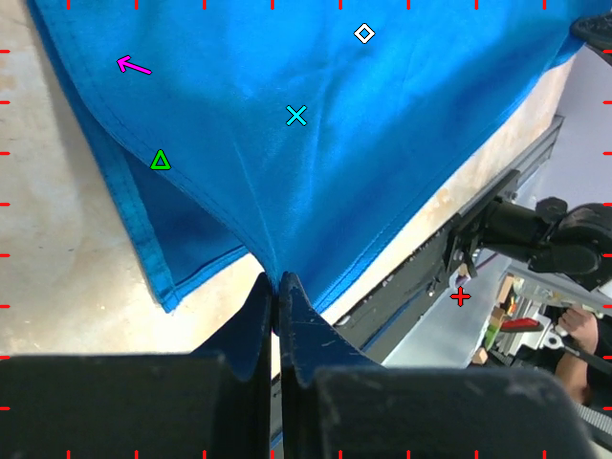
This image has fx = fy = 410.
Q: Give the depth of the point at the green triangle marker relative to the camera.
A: 0.139 m
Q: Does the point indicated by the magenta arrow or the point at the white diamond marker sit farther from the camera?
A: the point at the white diamond marker
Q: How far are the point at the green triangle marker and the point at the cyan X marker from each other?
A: 0.073 m
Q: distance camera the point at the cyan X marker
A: 0.188 m
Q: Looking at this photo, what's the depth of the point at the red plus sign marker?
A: 0.613 m
